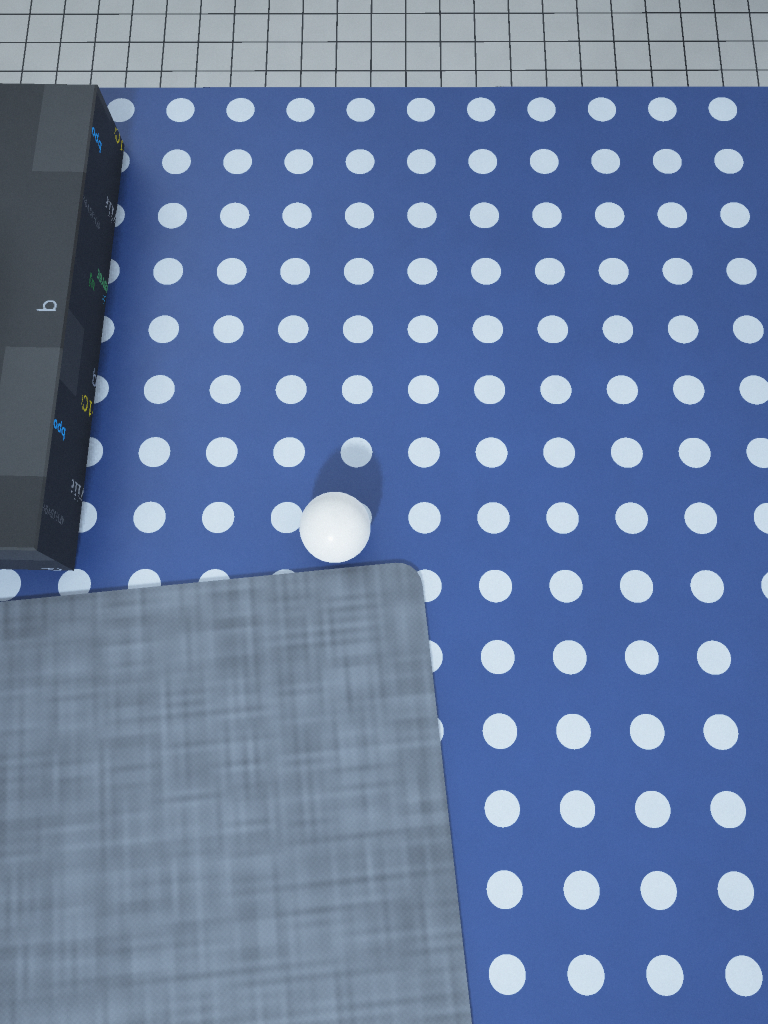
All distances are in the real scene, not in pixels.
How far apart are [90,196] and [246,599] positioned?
0.161 meters

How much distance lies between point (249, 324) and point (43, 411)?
0.088 m

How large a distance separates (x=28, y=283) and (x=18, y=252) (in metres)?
0.013

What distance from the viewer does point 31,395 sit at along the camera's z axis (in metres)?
0.294

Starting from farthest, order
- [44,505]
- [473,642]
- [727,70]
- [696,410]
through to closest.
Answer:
[727,70] > [696,410] > [473,642] > [44,505]

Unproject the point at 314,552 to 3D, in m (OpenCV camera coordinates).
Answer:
(-0.024, 0.014, 0.299)

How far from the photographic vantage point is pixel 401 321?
13.36 inches

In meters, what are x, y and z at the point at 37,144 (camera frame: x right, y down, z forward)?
(-0.128, -0.136, 0.319)

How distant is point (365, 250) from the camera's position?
348 millimetres

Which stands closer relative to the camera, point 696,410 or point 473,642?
point 473,642

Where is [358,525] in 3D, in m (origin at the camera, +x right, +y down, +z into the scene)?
(-0.009, 0.005, 0.296)

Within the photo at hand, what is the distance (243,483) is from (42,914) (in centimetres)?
16.0

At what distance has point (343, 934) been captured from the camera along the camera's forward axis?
0.281 metres

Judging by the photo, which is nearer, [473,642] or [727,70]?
[473,642]

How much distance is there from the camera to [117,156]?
13.84 inches

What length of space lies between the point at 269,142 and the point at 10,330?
13.7cm

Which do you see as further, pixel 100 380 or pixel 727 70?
pixel 727 70

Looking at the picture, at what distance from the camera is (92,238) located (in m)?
0.325

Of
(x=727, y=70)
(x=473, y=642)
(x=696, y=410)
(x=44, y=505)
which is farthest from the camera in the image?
(x=727, y=70)

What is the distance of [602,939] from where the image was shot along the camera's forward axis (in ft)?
0.925

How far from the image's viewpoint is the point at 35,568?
1.021 feet

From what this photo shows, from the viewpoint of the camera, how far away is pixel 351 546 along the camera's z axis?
0.972ft

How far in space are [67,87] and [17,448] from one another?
0.472 ft
